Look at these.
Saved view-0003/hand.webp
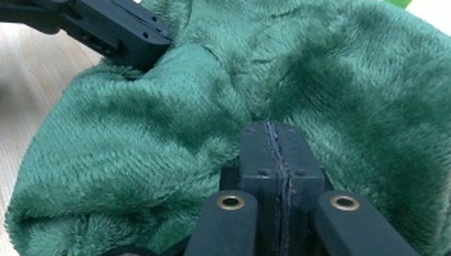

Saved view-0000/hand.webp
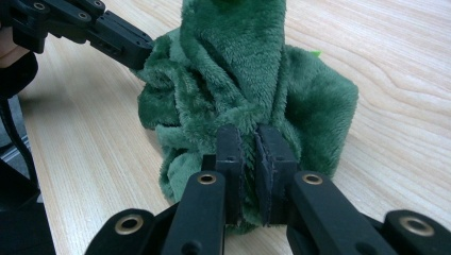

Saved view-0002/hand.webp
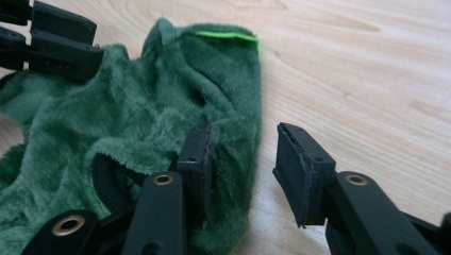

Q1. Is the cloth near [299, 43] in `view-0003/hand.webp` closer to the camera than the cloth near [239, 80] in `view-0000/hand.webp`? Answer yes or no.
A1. No.

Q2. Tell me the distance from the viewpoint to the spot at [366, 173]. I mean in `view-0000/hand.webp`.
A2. Around 135 millimeters.

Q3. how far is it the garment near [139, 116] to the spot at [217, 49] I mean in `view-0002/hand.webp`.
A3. Around 62 millimeters.

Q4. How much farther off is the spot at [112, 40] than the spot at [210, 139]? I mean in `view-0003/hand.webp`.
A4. Around 35 millimeters.

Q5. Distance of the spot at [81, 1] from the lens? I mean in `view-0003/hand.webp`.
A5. Around 130 millimeters.

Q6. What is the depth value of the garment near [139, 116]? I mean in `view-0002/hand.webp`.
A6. Around 138 millimeters.

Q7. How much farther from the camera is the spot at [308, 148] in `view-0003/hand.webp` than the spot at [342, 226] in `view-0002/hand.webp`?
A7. 25 millimeters.

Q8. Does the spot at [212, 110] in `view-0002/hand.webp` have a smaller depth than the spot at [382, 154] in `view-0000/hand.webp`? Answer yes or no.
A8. Yes.

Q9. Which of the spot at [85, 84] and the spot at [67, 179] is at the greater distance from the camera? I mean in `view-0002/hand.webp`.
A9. The spot at [85, 84].

